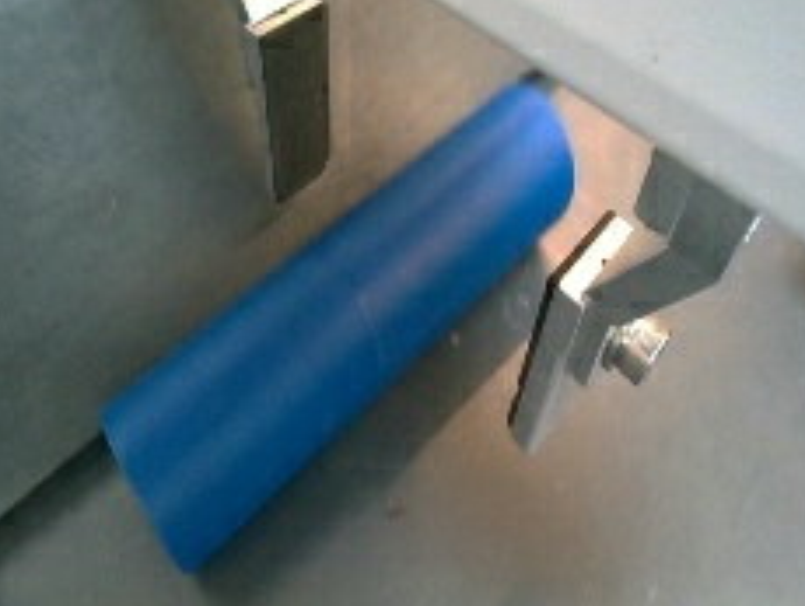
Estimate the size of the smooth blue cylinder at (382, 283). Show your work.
True size ≈ 14.7 cm
Edges: (141, 495), (562, 126)
Size in the image = √((562 − 141)² + (495 − 126)²) = 560 px
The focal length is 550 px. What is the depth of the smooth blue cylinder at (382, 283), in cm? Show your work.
Depth = focal length × true size / size in the image = 550 × 14.7 / 560 = 14.4 cm
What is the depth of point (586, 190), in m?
0.21
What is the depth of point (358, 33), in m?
0.20
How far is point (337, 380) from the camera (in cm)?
14.5
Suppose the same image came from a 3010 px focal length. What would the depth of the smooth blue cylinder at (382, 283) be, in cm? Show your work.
Depth = focal length × true size / size in the image = 3010 × 14.7 / 560 = 79.0 cm
